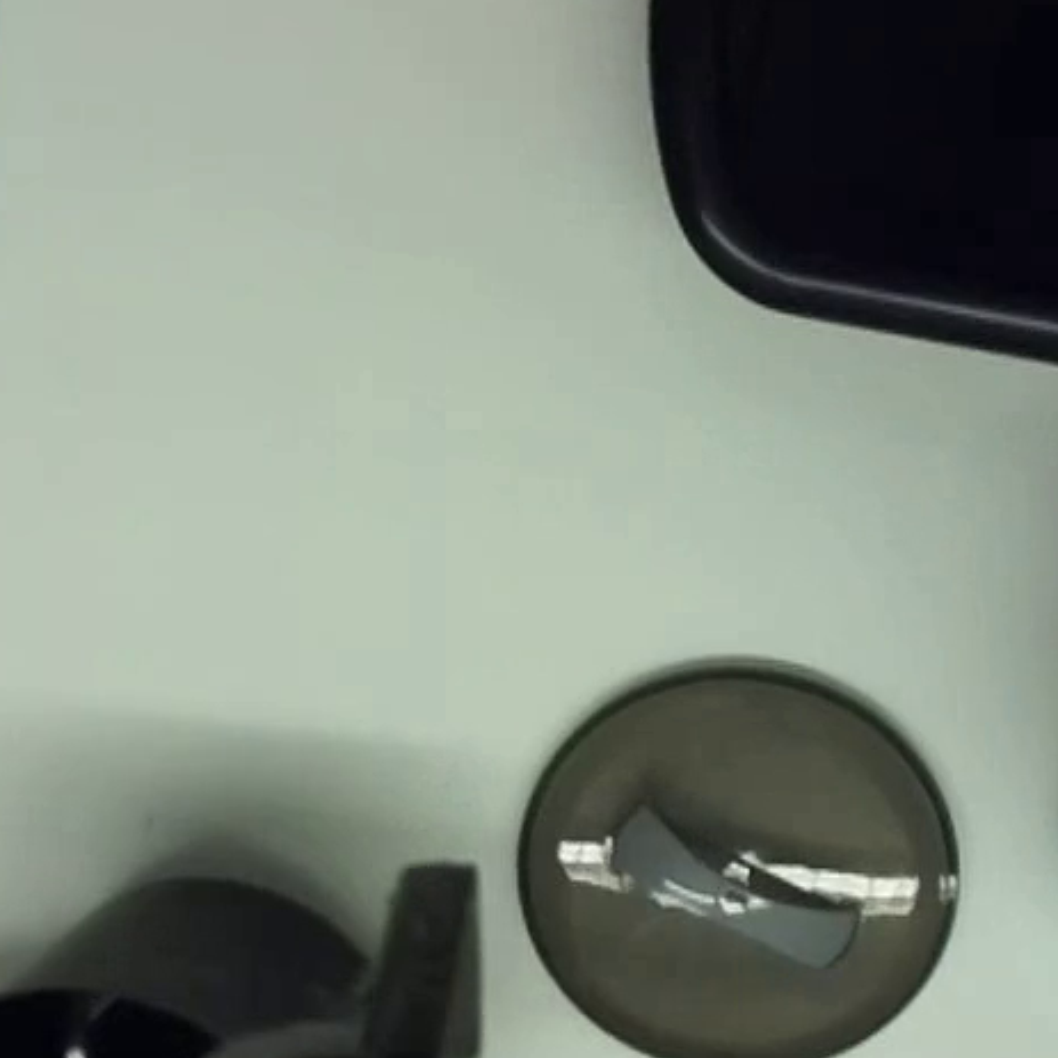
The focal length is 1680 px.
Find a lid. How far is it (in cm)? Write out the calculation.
Pixel: (739, 844)
Endpoints: (591, 724), (886, 1020)
Span in the image = sqrt((886 - 591)^2 + (1020 - 724)^2) = 418 px
Real span ≈ 11.1 cm
Depth = focal length * real span / span in the image = 1680 * 11.1 / 418 = 44.6 cm
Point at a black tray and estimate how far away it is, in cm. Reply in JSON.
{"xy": [1043, 140], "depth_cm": 37.5}
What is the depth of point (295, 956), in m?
0.415
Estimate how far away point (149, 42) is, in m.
0.397
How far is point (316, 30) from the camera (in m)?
0.391
